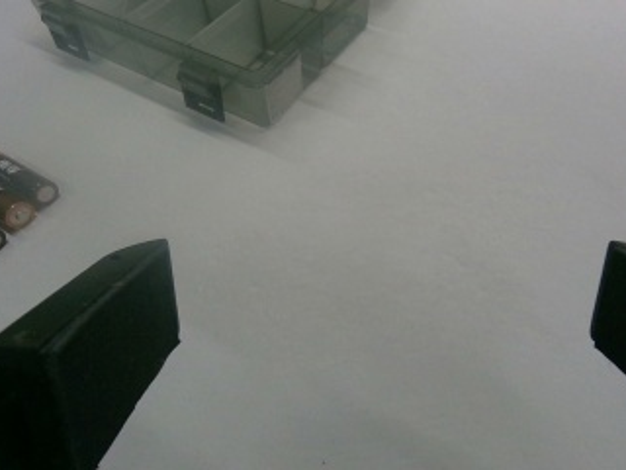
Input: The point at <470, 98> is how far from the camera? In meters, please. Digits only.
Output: 0.262
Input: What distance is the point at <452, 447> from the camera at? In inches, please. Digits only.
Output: 6.2
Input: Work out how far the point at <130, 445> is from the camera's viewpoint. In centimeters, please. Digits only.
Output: 16.8
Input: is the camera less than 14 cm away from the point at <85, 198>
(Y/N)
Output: N
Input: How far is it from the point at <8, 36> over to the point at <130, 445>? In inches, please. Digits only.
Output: 12.3
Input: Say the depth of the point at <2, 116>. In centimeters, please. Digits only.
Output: 27.5
